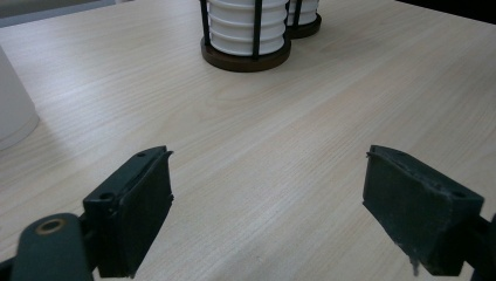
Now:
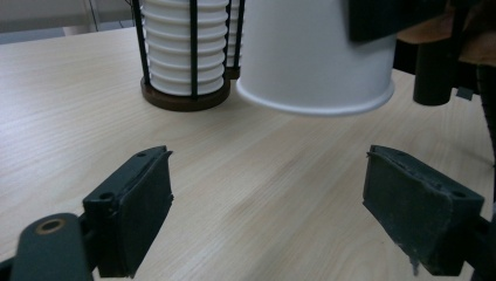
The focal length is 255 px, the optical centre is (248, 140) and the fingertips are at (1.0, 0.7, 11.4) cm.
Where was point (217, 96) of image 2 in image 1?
[277, 56]
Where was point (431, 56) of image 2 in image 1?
out of view
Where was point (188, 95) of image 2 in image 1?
[249, 55]
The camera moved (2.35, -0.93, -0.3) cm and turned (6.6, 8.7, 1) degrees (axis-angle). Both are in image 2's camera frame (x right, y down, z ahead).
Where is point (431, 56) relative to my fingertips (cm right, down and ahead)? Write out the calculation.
In image 1: out of view, so can't triangulate
Depth by eye ~ 17.0 cm
Right of the camera ~ 12.4 cm
Down from the camera ~ -5.7 cm
Offset = (right, down, depth) - fingertips = (12.4, -5.7, 17.0) - (1.0, 0.7, 11.4) = (11.4, -6.4, 5.6) cm
Between the fingers? no
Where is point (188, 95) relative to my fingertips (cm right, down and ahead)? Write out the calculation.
In image 1: (249, 55)
Lens distortion: small
With the camera's turn undone = (249, 55) rotated by (-6.6, -8.7, -1) degrees = (209, 86)
Disparity in x = 209 - 188 = 21 px
Pixels from centre = 209 - 248 = -39 px
Depth = (focal length * move right - pixels from centre * move ahead) / disparity = (255 * 2.35 - (-39) * (-0.3)) / 21 = (599.25 - 11.7) / 21 = 587.55 / 21 = 28.0 cm
Right of the camera = (x - centre x) * depth / focal length = (188 - 248) * 28.0 / 255 = -6.6 cm
Down from the camera = (y - centre y) * depth / focal length = (95 - 140) * 28.0 / 255 = -4.9 cm
Offset = (right, down, depth) - fingertips = (-6.6, -4.9, 28.0) - (1.0, 0.7, 11.4) = (-7.6, -5.6, 16.6) cm
Between the fingers? no
